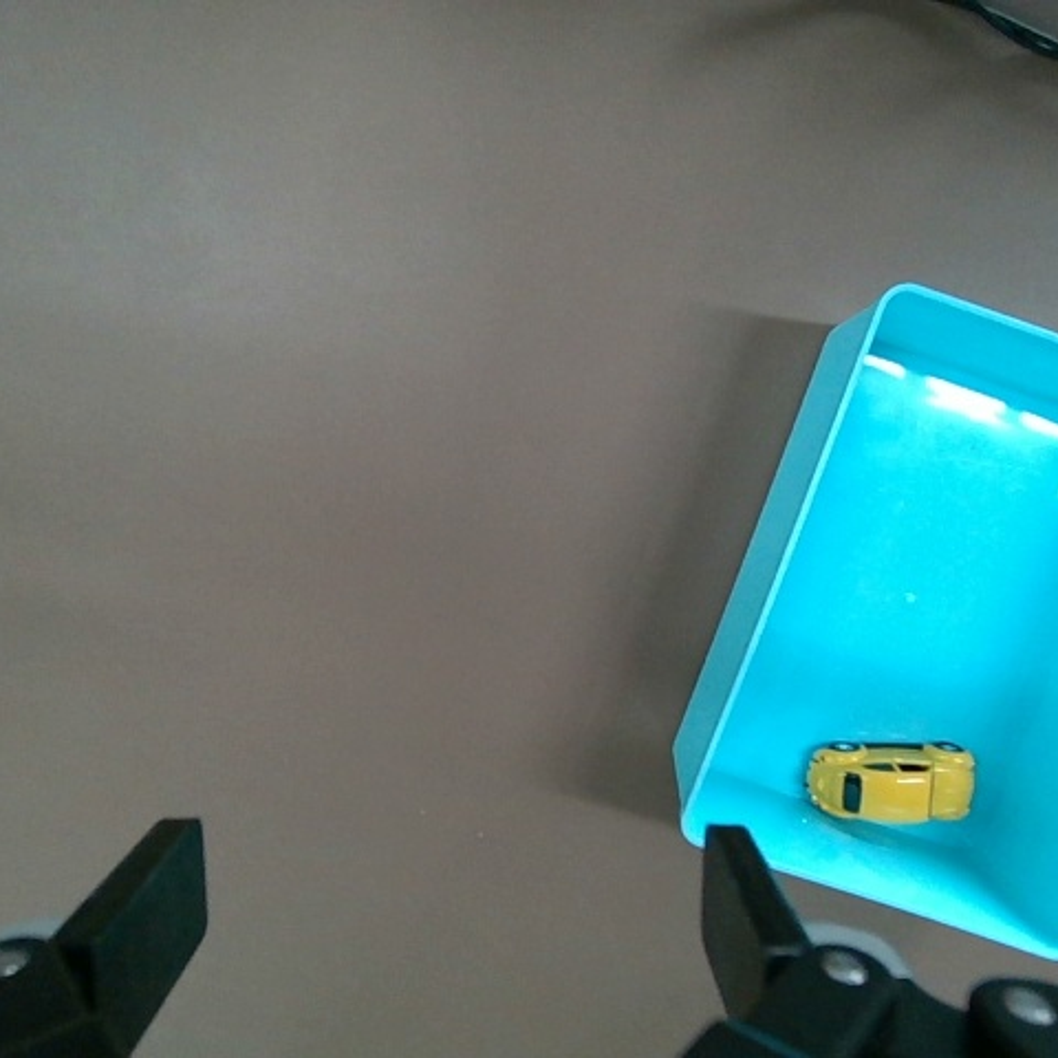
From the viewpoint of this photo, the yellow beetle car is 20.8 inches away.
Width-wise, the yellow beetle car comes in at 1.8 inches.
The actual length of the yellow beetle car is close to 3.9 inches.
